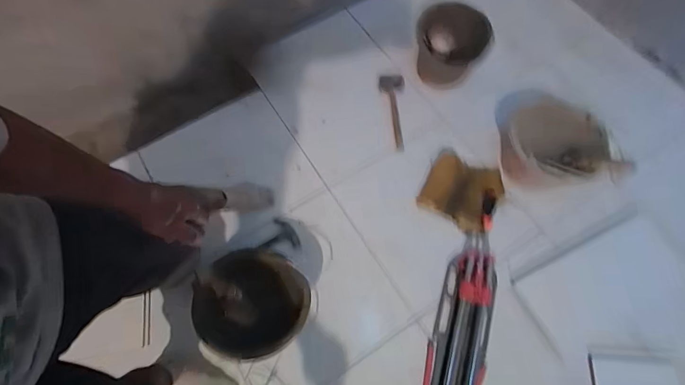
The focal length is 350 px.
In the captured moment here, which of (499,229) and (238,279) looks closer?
(238,279)

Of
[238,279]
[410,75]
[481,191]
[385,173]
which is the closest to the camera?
[238,279]

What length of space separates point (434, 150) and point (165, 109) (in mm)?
1004

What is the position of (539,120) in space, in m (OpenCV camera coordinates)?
(0.680, -0.247, 1.219)

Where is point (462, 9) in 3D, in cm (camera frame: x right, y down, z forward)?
(41.0, -62.3, 120.4)

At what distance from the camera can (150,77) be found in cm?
127.9

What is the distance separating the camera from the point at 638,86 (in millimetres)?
1279

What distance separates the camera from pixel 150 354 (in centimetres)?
101.5

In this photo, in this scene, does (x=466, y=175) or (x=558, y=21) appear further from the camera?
(x=558, y=21)

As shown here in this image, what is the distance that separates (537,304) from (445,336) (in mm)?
347

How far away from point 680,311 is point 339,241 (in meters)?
1.062

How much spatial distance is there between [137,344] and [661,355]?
152.0 cm

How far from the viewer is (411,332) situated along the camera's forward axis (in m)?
1.057

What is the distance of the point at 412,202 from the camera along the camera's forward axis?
119.4 centimetres

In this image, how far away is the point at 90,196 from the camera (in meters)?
0.400

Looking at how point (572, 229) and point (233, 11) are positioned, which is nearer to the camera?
point (572, 229)

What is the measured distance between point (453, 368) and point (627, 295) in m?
0.596

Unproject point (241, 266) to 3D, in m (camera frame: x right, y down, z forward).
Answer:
(-0.275, 0.201, 0.958)

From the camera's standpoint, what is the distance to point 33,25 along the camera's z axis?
0.974 meters

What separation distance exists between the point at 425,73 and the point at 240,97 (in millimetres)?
725

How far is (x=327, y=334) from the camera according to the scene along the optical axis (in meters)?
1.072

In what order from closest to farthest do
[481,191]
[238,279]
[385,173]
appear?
[238,279] < [481,191] < [385,173]

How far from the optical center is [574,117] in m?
1.151
